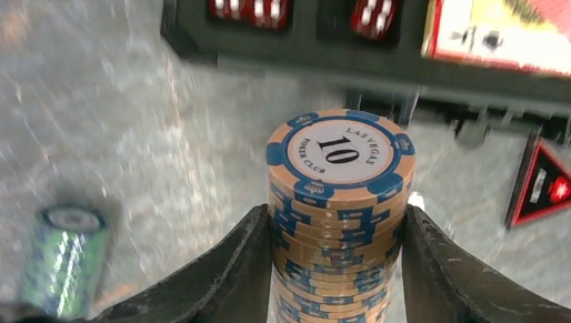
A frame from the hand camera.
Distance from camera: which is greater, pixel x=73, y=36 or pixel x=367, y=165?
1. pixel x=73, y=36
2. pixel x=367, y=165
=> 1
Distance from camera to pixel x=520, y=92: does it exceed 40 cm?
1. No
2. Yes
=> 1
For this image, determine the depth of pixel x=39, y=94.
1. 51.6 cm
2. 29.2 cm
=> 2
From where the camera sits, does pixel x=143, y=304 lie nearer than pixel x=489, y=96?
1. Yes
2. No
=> 1
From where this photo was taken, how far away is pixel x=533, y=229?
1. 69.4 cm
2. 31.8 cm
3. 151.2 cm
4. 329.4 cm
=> 2
